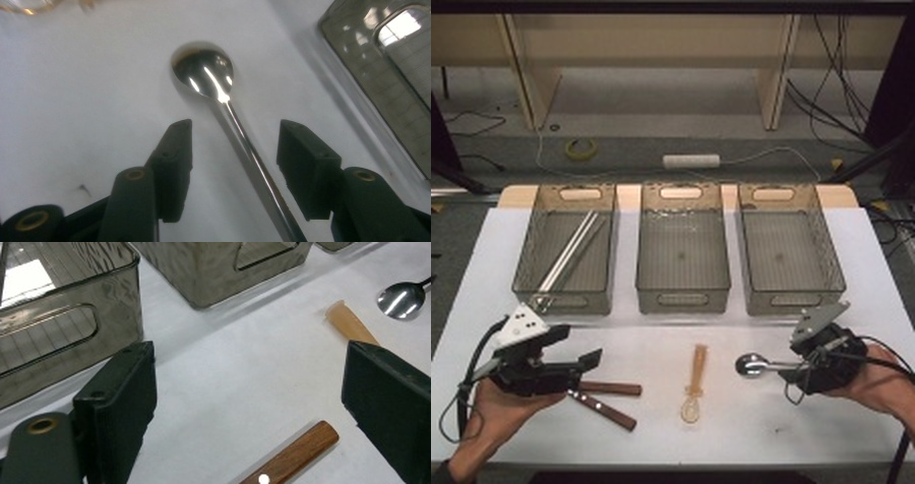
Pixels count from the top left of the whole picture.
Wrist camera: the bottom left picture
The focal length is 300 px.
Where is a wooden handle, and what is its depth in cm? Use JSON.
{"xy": [284, 466], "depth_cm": 17.8}
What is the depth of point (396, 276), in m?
0.34
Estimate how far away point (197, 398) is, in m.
0.21
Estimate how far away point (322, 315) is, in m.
0.28
